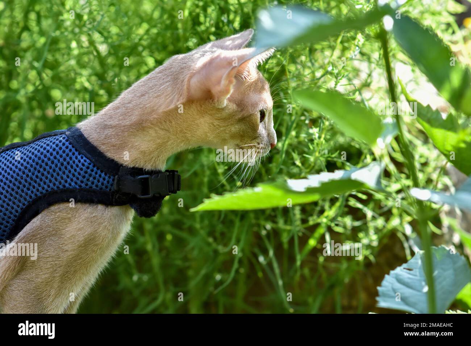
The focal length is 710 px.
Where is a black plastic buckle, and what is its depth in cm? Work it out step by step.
Position in the image: (149, 184)
Endpoints: (114, 185), (180, 183)
Apparent size = sqrt((180 - 114)^2 + (185 - 183)^2) = 66 px
Actual size: about 5.5 cm
Depth = focal length * actual size / apparent size = 710 * 5.5 / 66 = 59.2 cm
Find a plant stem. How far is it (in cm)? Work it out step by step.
Position in the image: (414, 180)
Endpoints: (381, 26), (436, 311)
Apparent size = sqrt((436 - 381)^2 + (311 - 26)^2) = 290 px
Actual size: about 16.9 cm
Depth = focal length * actual size / apparent size = 710 * 16.9 / 290 = 41.4 cm
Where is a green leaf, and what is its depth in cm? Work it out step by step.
Position in the image: (296, 190)
Endpoints: (191, 210), (380, 174)
Apparent size = sqrt((380 - 191)^2 + (210 - 174)^2) = 192 px
Actual size: about 10.8 cm
Depth = focal length * actual size / apparent size = 710 * 10.8 / 192 = 39.9 cm
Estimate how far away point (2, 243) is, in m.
0.60
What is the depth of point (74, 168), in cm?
58.6
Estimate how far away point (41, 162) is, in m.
0.59
